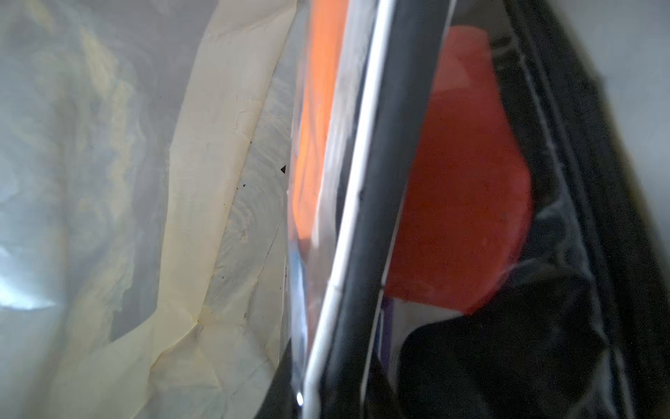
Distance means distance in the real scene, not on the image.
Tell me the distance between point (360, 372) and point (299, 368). 2.0 cm
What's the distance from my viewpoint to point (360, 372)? 6.0 cm
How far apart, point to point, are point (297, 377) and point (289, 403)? 1.0 cm
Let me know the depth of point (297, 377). 6.7 cm
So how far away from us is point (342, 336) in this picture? 5.8 cm
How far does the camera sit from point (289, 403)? 5.7 cm
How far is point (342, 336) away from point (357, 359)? 0.7 cm
